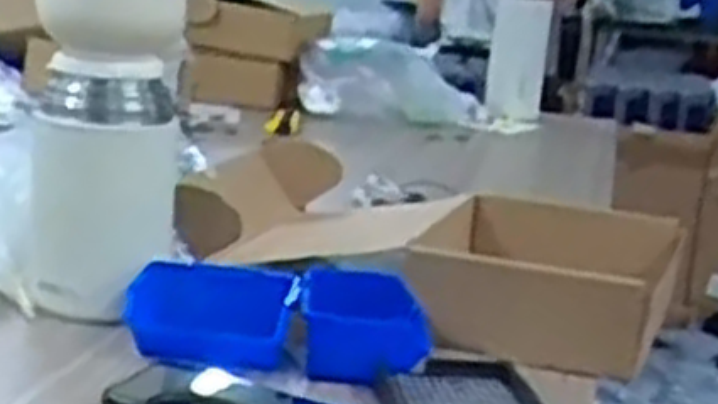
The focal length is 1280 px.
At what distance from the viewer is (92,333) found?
915 mm

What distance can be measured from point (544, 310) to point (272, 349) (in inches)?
8.90

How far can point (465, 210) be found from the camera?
46.27 inches

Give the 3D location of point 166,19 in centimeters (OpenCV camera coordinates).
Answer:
(-14.0, -13.3, 93.5)

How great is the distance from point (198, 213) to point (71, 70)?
15.0 centimetres

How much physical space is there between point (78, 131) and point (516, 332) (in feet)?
1.19

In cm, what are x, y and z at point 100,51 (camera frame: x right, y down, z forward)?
(-18.9, -11.0, 93.3)

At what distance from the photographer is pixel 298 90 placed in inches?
91.11

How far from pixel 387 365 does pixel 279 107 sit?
1549mm

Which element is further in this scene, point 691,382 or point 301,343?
point 691,382

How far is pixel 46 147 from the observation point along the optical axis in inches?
35.52

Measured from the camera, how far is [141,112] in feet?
3.12

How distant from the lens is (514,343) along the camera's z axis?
1.01 meters

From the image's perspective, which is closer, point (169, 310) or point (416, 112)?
point (169, 310)

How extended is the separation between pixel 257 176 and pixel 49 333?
0.38 metres

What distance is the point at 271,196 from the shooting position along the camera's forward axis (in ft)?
4.08

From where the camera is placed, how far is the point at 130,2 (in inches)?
35.64

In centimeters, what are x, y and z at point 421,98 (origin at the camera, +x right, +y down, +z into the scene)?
(10.7, -17.8, 224.1)

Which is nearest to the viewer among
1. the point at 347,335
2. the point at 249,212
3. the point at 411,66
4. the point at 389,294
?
the point at 347,335

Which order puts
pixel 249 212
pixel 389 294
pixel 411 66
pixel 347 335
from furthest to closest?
pixel 411 66 → pixel 249 212 → pixel 389 294 → pixel 347 335

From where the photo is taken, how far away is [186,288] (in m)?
0.90

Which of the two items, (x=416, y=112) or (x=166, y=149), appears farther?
(x=416, y=112)

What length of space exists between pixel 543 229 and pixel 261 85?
1.30 m
